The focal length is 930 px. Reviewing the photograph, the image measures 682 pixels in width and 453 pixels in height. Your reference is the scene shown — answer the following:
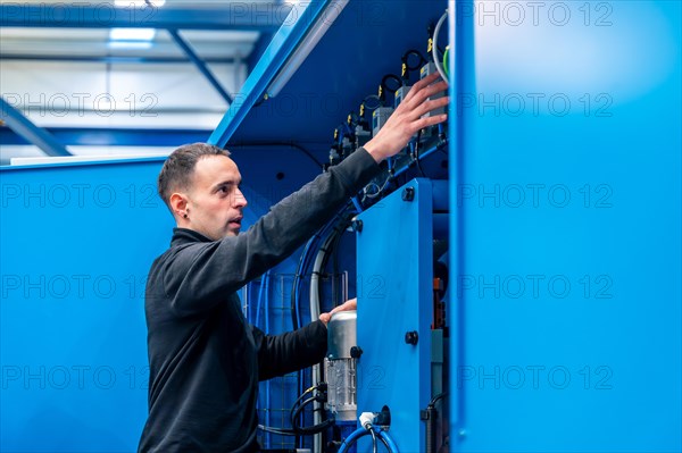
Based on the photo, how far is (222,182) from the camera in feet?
7.34

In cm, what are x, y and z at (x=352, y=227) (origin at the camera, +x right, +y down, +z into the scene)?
(3, 0, 229)

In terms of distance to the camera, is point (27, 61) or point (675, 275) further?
point (27, 61)

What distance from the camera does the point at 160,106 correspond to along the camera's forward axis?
32.1 ft

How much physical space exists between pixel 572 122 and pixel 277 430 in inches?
83.5

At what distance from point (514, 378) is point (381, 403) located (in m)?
0.65

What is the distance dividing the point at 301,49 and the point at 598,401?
4.03 ft

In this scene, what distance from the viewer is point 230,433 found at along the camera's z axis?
6.83 ft

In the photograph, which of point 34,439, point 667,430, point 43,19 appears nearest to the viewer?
point 667,430

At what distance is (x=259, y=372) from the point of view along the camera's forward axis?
8.71 ft

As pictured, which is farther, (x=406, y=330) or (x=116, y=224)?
(x=116, y=224)

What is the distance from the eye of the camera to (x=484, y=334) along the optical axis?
1415 mm

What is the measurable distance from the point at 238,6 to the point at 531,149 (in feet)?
17.5

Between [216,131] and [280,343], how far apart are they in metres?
0.98

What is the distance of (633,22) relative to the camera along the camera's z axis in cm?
146

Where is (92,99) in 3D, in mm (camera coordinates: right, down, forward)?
(-2630, -1348, 9797)

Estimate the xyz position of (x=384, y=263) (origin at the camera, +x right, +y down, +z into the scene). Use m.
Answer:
(0.09, 0.08, 2.00)

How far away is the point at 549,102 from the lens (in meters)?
1.44

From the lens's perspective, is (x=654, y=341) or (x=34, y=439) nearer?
(x=654, y=341)

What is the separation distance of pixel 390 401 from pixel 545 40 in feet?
2.75

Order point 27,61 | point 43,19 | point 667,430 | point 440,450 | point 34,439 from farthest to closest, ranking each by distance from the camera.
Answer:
1. point 27,61
2. point 43,19
3. point 34,439
4. point 440,450
5. point 667,430

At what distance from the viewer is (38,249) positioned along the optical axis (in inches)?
127

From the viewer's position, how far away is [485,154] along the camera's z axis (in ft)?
4.73
